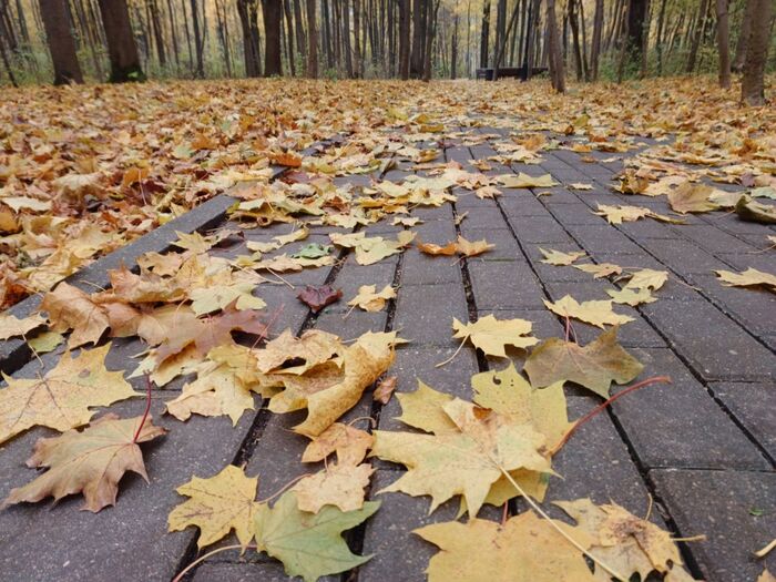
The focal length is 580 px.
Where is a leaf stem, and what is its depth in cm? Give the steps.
Position in the image: (605, 405)
Edges: (550, 452), (669, 376)
Size in pixels = √((669 - 550)² + (452 - 376)²) = 141 px
True size ≈ 13.3 cm
Distance = focal length × true size / size in pixels = 580 × 13.3 / 141 = 54.7 cm
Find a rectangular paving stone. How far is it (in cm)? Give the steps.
Position in the image: (681, 420)
Edges: (629, 350), (763, 469)
Size in pixels = √((763 - 629)² + (469 - 350)²) = 179 px
True size ≈ 15.4 cm
Distance = focal length × true size / size in pixels = 580 × 15.4 / 179 = 49.9 cm
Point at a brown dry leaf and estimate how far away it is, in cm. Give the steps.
Position in the image: (506, 551)
Edges: (412, 531), (583, 555)
Size in pixels = √((583 - 412)² + (555 - 531)²) = 173 px
True size ≈ 11.5 cm
Distance = focal length × true size / size in pixels = 580 × 11.5 / 173 = 38.6 cm
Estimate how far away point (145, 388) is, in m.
0.585
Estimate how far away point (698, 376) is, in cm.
56.6
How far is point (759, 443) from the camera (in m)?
0.483
